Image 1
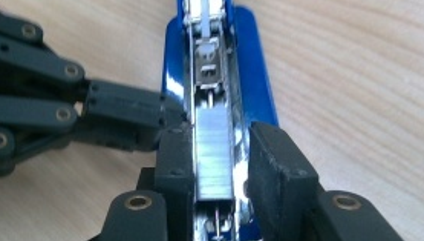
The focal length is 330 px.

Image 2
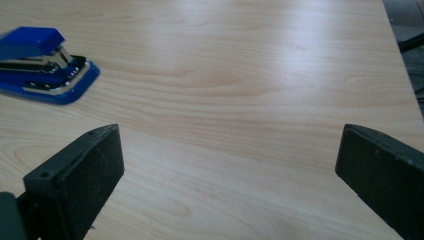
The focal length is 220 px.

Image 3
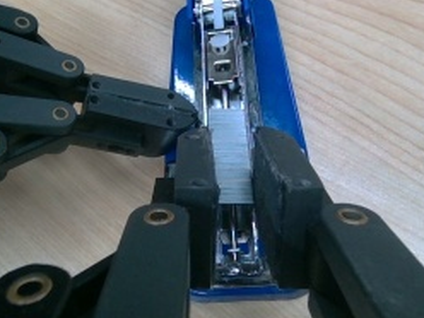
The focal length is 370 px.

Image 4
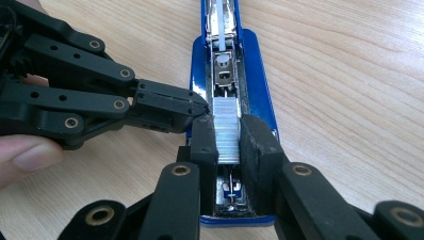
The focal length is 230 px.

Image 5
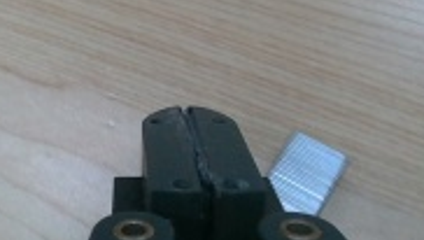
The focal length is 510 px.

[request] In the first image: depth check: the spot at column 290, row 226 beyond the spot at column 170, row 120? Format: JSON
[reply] {"value": false}
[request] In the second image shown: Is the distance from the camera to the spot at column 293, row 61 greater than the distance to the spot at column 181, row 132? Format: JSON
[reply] {"value": true}
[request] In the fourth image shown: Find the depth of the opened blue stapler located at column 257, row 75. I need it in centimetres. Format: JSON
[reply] {"value_cm": 15.5}
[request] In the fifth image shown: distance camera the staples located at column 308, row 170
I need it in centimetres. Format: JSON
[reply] {"value_cm": 11.0}
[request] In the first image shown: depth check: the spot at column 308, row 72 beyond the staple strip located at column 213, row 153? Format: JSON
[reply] {"value": true}
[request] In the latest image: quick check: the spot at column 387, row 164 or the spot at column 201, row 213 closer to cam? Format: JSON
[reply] {"value": "spot at column 201, row 213"}
